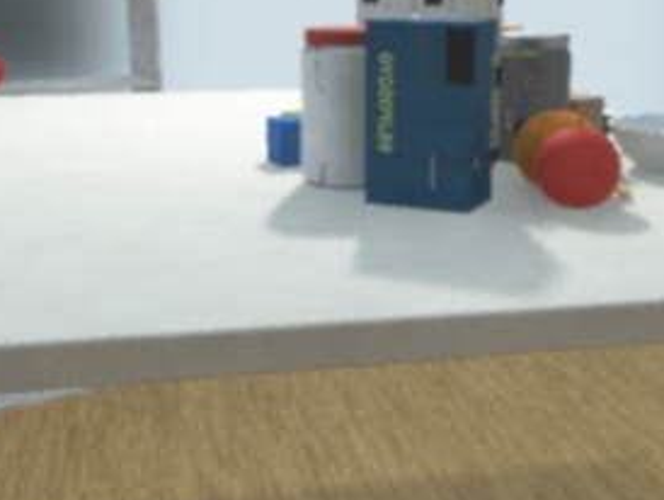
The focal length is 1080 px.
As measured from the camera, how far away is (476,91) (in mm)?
885

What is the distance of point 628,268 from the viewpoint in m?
0.744

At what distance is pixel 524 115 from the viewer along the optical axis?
1103mm

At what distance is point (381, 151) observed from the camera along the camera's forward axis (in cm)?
92.5

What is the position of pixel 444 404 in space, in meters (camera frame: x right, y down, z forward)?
(0.281, 0.382, 2.672)

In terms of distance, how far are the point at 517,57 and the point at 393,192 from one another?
10.14 inches

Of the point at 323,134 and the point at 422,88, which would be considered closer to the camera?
the point at 422,88

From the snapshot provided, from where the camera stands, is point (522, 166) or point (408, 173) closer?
point (408, 173)

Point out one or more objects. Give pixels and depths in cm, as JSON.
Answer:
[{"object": "jar", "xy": [531, 81], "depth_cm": 109.2}, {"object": "box", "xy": [430, 112], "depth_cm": 89.7}]

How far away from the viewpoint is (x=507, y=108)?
1111 millimetres

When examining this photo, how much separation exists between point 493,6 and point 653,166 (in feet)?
0.740

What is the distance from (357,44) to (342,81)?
3.5 centimetres

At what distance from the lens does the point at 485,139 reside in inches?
36.29

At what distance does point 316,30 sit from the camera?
973mm

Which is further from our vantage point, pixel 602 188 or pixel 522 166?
pixel 522 166

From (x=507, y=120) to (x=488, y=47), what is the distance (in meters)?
0.223

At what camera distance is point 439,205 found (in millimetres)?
912

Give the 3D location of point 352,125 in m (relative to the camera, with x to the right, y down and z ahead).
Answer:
(0.019, -0.113, 0.977)
